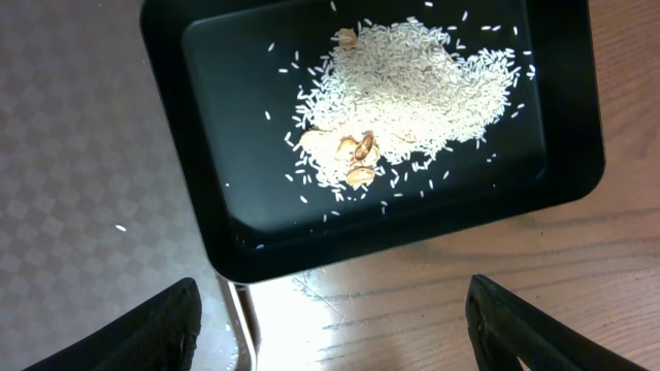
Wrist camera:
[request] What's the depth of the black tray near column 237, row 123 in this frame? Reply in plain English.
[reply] The black tray near column 237, row 123 is at a depth of 0.238 metres.
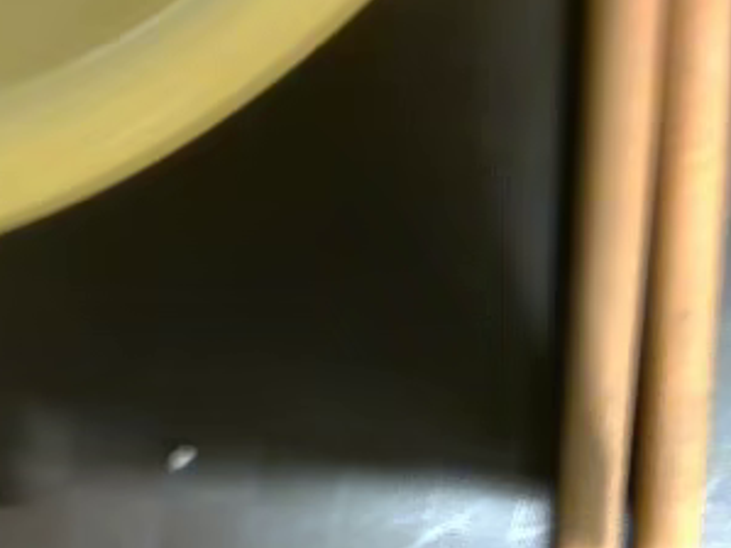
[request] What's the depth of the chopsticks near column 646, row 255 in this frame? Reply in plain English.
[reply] The chopsticks near column 646, row 255 is at a depth of 0.101 metres.
